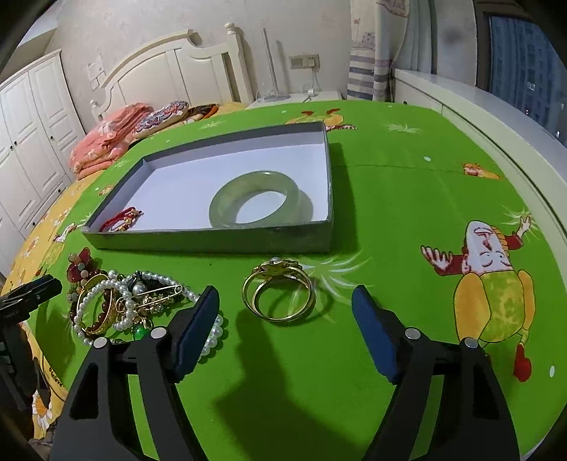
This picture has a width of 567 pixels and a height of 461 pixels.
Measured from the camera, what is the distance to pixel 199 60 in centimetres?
97.1

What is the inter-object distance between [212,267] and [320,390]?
0.114 metres

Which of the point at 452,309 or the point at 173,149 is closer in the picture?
the point at 452,309

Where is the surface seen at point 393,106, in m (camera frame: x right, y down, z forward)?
(0.228, -0.269, 0.360)

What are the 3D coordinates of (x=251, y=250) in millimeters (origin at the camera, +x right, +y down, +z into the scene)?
(-24, 12, 157)

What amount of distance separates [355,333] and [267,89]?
4.615 feet

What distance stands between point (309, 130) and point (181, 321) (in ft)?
0.802

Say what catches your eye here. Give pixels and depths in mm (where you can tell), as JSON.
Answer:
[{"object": "shallow grey box", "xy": [213, 245], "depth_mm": 157}, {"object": "red cord charm", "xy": [121, 220]}, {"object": "pale jade bangle", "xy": [260, 204]}, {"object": "nightstand", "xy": [298, 98]}, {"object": "gold bangle", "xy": [280, 298]}]

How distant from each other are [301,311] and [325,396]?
5.3cm

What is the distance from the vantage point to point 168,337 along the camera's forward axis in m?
0.067

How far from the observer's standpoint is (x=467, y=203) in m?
0.155

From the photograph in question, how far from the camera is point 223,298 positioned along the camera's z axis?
0.140m

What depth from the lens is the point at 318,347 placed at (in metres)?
0.109

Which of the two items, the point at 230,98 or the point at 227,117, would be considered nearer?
the point at 227,117

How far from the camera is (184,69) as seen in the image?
3.341 ft

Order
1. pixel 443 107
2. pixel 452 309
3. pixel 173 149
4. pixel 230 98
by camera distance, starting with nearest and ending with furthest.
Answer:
pixel 452 309 < pixel 173 149 < pixel 443 107 < pixel 230 98

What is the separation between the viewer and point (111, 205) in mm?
234

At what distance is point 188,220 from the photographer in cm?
19.9
